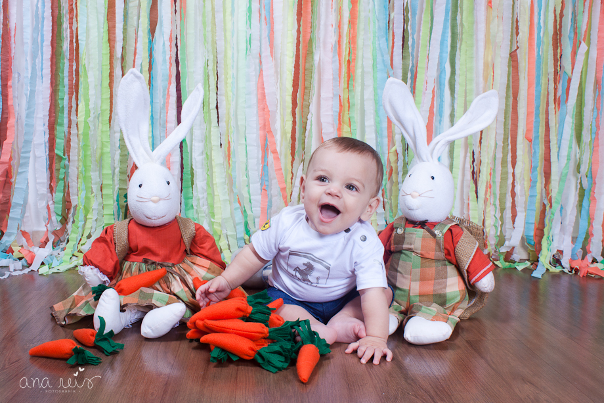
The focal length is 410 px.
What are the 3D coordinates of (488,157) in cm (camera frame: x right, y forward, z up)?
(74, 163, 17)

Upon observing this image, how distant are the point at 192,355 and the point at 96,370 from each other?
18 cm

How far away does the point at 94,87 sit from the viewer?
1.50m

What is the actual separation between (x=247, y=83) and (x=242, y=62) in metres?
0.08

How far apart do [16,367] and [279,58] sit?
126 cm

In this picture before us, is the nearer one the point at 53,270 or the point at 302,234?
the point at 302,234

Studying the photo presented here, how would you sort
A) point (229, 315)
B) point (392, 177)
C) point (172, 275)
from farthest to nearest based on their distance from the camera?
point (392, 177), point (172, 275), point (229, 315)

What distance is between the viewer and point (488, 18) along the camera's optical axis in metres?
1.59

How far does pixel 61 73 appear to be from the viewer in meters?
1.51

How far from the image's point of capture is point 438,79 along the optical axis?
161 cm

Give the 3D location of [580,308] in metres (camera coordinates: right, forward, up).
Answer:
(0.79, 1.18, -0.30)

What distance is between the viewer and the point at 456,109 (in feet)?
5.21

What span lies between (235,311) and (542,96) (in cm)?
146

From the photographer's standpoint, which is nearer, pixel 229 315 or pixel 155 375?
pixel 155 375

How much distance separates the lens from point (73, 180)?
5.11 feet

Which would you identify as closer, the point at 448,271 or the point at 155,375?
the point at 155,375

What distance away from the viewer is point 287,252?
1048 millimetres

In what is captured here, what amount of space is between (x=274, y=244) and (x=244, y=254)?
85 mm

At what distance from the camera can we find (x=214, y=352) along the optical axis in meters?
0.81

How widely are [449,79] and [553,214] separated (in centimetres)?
67

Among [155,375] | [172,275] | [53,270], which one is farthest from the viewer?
[53,270]

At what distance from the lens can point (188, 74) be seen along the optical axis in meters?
1.53

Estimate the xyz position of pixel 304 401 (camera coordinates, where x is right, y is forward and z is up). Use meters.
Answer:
(0.00, 0.69, -0.33)
